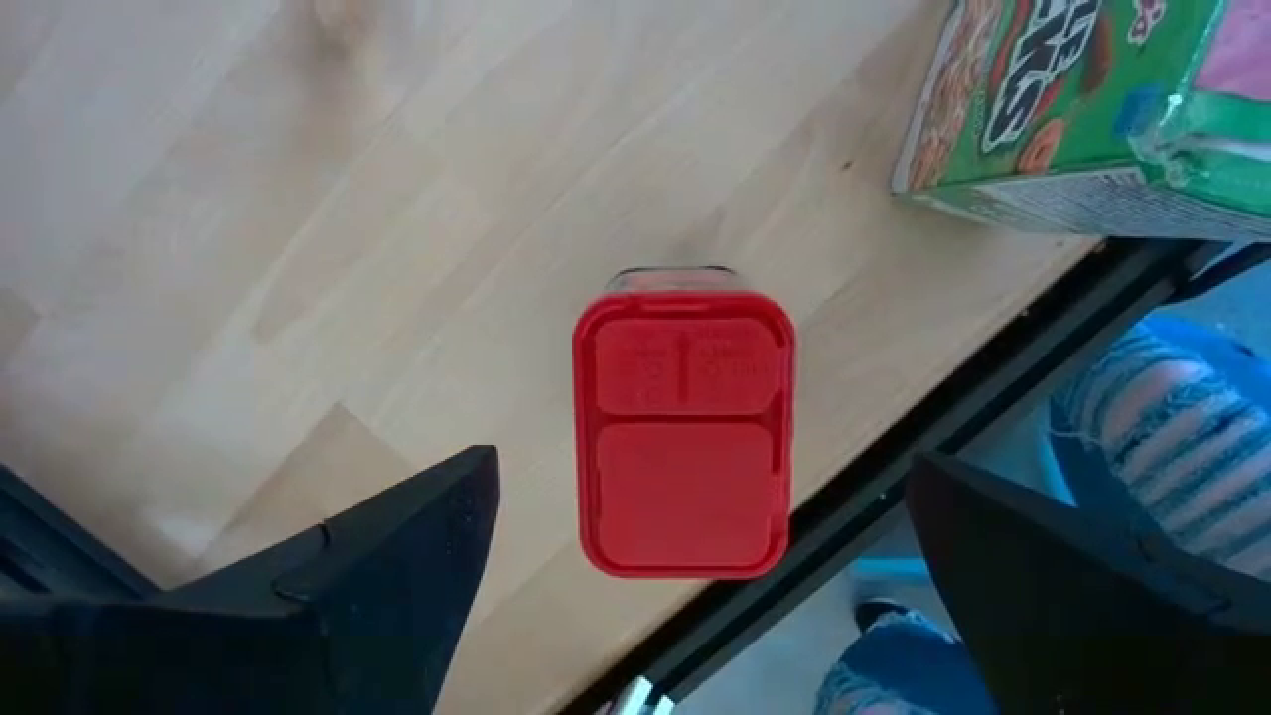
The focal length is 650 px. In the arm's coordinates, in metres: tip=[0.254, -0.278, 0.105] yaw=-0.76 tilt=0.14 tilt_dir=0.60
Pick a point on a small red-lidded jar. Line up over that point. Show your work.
Small red-lidded jar: at (682, 338)
Where the gripper would land: (685, 423)
Gap right in the picture ≈ -0.001 m
Gap up in the picture ≈ 0.018 m
Picture right, in the arm's axes = (cos(yaw), sin(yaw)) = (cos(-0.76), sin(-0.76)) = (0.725, -0.689)
Picture up, in the arm's axes = (-sin(yaw), cos(yaw)) = (0.689, 0.725)
Move = gap right · picture right + gap up · picture up = -0.001 · (0.725, -0.689) + 0.018 · (0.689, 0.725) = (0.012, 0.014) m
Goal = tip + move = (0.254, -0.278) + (0.012, 0.014) = (0.266, -0.264) m
Distance to move = √(0.012² + 0.014²) = 0.018 m
Already lined up (within 0.02 m)? 0.018 < 0.02, so yes
